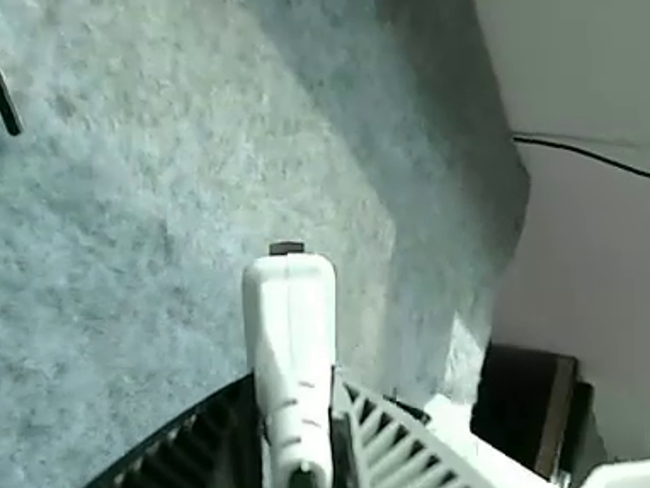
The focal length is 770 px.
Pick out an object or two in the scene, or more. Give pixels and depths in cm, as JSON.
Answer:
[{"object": "plug", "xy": [288, 337], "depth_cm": 11.6}]

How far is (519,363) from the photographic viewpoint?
3.694ft

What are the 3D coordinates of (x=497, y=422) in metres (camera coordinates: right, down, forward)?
(0.252, 0.261, 1.111)

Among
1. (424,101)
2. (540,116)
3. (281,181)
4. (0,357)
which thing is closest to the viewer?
(0,357)

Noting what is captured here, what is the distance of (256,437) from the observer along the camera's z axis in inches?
4.71

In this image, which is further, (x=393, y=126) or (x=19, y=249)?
(x=393, y=126)

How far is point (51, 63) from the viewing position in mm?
229

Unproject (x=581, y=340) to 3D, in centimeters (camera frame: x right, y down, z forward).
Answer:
(32.9, 12.5, 98.8)

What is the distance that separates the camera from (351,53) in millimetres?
410

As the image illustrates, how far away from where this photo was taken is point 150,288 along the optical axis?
0.904ft

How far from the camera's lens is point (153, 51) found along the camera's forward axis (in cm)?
27.0

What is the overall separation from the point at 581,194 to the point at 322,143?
1.300 ft

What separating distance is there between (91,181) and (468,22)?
396mm

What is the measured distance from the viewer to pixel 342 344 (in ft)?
1.408

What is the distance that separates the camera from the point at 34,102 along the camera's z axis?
0.737ft

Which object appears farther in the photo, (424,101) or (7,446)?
(424,101)

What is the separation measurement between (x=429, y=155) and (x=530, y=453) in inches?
26.85

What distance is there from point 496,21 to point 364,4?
0.167 metres
